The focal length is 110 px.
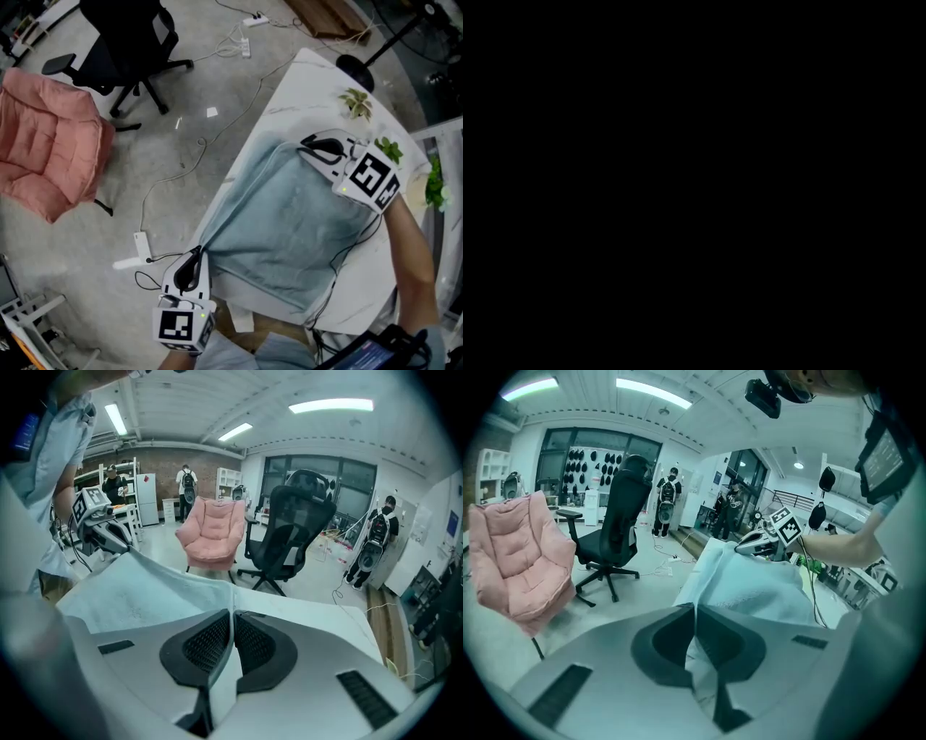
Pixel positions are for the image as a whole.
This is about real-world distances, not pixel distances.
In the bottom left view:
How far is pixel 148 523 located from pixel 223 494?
113.06 inches

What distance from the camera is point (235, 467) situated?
3695 millimetres

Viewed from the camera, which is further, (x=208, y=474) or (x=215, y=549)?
(x=208, y=474)

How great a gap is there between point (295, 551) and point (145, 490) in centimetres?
362.6

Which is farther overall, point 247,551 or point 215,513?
point 215,513

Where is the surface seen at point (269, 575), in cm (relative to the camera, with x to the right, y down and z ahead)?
(30.4, 14.9, 86.2)

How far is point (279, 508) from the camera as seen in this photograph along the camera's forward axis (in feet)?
1.94

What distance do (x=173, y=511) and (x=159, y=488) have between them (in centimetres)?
96.2

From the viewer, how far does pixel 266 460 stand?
319.0cm

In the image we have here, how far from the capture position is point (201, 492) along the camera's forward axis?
11.719 feet

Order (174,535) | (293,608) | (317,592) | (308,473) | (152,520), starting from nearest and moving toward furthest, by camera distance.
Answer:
(293,608)
(308,473)
(317,592)
(174,535)
(152,520)

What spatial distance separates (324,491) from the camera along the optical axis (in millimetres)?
454

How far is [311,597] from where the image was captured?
112.3cm

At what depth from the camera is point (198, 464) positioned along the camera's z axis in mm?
3000

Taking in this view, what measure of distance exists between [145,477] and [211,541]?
2949mm

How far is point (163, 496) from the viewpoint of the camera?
2918 millimetres

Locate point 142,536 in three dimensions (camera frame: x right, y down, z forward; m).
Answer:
(-2.098, -0.510, 2.123)
